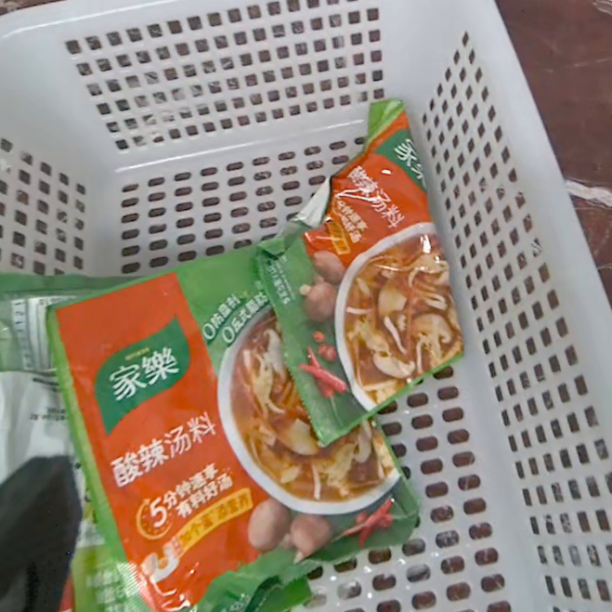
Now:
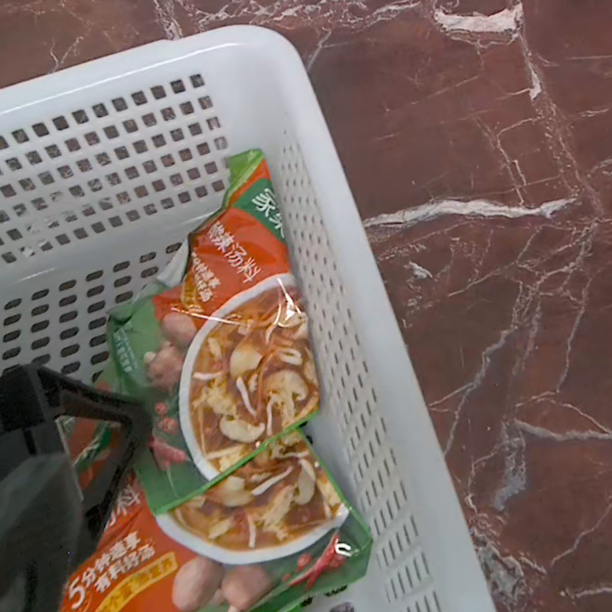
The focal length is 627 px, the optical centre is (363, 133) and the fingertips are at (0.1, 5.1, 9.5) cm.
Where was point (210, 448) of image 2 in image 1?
[366, 380]
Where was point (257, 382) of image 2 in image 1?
[406, 322]
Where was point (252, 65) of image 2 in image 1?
out of view
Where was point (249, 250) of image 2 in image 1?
[393, 197]
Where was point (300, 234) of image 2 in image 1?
[443, 186]
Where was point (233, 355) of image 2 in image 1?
[380, 294]
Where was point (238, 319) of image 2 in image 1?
[383, 262]
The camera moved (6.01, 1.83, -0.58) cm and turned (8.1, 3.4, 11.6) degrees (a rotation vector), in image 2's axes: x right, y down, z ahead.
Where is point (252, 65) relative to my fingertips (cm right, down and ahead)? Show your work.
Same point in image 1: out of view, so can't triangulate
Estimated depth ≈ 33.6 cm
Right of the camera ≈ -6.0 cm
Down from the camera ≈ -3.4 cm
From the fingertips = (right, down, depth) - fingertips = (-6.0, -3.4, 33.6) - (0.1, 5.1, 9.5) = (-6.1, -8.5, 24.1) cm
If I closed now, would that point be between the fingertips? no
